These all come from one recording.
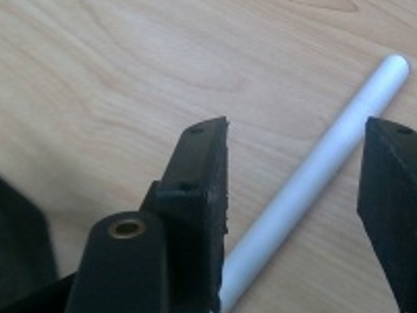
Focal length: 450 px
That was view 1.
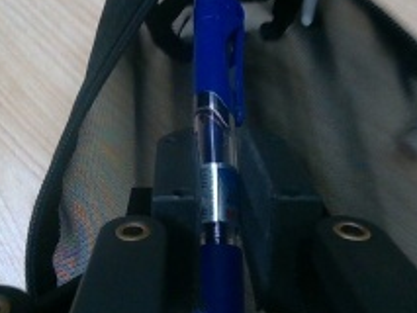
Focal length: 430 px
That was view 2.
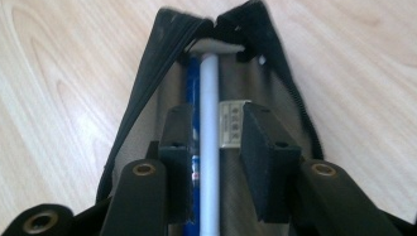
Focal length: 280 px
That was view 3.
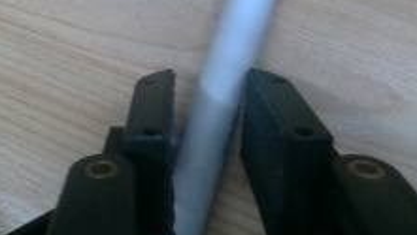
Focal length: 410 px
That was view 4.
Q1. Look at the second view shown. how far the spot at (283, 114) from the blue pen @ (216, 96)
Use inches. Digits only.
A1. 2.7

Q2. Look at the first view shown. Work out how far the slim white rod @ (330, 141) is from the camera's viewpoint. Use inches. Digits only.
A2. 6.8

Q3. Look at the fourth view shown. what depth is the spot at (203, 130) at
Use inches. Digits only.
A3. 3.6

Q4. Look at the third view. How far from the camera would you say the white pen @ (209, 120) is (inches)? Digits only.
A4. 7.4

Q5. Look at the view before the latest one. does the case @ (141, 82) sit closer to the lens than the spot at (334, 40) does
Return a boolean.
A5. True

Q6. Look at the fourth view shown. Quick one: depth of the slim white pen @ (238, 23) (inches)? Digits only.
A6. 3.9

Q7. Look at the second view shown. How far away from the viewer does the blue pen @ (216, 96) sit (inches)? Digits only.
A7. 4.6

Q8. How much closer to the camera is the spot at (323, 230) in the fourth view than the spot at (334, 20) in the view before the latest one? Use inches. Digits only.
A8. 5.5

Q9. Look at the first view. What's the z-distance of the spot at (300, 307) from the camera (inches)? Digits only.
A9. 6.4

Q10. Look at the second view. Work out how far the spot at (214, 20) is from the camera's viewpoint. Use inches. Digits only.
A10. 5.4

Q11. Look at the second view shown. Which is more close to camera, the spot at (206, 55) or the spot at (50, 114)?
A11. spot at (206, 55)

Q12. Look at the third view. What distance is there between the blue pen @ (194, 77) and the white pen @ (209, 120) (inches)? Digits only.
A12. 1.5

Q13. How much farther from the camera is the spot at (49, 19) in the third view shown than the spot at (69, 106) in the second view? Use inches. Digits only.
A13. 1.4

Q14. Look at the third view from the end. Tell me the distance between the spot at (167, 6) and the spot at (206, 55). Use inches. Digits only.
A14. 2.2

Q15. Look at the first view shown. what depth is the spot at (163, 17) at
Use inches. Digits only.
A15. 8.6

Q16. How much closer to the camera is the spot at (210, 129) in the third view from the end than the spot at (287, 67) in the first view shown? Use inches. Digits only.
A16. 3.5

